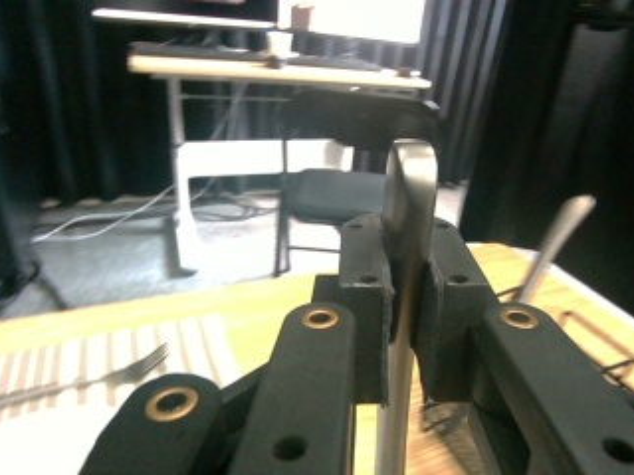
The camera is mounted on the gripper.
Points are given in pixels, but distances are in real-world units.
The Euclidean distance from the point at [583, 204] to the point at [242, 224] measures 1.80 m.
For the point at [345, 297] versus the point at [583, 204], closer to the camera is the point at [345, 297].
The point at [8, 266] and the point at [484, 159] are 1.59 m apart.
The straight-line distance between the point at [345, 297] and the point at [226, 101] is 2.04 m.
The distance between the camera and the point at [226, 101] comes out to 1.98 m.
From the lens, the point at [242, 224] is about 2.04 m away.
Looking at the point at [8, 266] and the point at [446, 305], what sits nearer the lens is the point at [446, 305].
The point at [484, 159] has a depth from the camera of 1.48 m.
